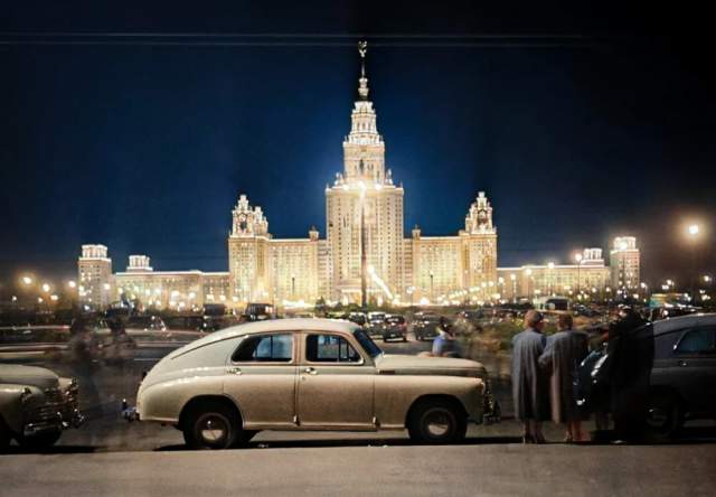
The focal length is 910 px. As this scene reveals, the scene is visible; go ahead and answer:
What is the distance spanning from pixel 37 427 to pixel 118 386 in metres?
8.98

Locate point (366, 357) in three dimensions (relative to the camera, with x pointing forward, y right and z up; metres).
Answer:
(11.53, 0.11, -1.38)

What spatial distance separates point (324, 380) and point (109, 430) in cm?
448

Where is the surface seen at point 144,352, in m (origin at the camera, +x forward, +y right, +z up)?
(31.56, -7.39, -3.59)

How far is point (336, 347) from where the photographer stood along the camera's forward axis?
1160 centimetres

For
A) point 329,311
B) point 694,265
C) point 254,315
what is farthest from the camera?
point 329,311

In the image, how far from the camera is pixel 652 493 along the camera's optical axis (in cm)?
780

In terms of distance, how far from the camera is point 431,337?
40406 mm

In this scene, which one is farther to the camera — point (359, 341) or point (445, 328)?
point (445, 328)

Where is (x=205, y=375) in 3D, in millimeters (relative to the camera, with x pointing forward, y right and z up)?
(11516, -1933, -1607)

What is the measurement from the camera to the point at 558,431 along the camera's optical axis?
45.0 ft

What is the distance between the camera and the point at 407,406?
1136 centimetres

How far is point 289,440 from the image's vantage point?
501 inches

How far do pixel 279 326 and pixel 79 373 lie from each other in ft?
40.1

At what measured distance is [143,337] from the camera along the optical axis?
134 feet

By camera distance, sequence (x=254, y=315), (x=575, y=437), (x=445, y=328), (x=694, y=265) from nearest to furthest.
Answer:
(x=575, y=437) → (x=445, y=328) → (x=694, y=265) → (x=254, y=315)

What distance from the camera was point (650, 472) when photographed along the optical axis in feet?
27.4

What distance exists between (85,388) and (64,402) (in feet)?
25.1

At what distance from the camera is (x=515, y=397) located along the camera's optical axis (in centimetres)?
1154

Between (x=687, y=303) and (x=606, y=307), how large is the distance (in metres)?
13.0

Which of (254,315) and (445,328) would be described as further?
(254,315)

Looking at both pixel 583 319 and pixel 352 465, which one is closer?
pixel 352 465

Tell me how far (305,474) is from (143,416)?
3884mm
